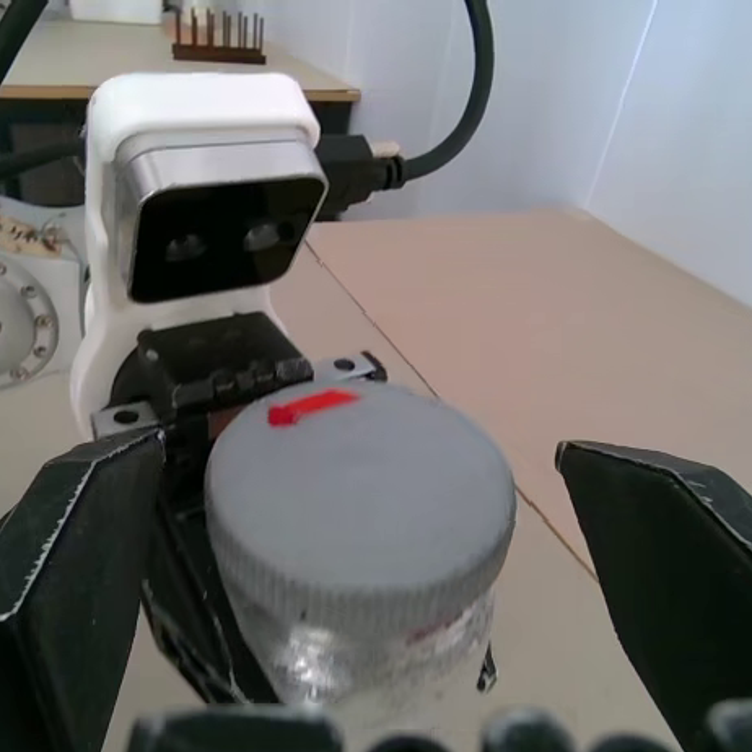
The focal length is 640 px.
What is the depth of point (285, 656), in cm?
9.0
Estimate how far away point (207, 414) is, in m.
0.139
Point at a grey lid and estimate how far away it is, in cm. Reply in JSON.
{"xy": [357, 487], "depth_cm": 9.7}
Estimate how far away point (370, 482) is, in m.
0.098
